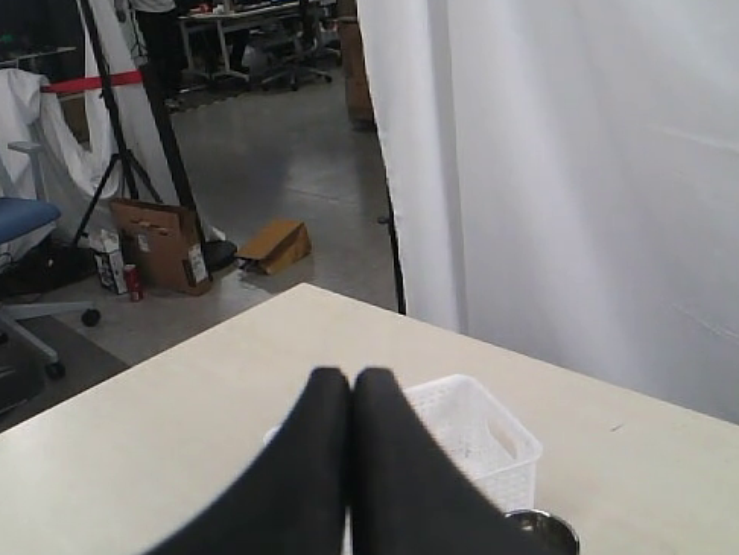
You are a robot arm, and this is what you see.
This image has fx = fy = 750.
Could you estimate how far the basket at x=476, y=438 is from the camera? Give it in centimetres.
About 77.0 cm.

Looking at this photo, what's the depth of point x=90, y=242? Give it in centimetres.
About 286.4 cm.

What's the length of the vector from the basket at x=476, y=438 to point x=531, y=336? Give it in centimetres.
About 60.1 cm.

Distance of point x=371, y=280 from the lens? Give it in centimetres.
About 268.6 cm.

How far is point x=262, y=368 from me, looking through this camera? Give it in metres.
About 0.989 m.

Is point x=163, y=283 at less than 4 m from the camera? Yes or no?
Yes.

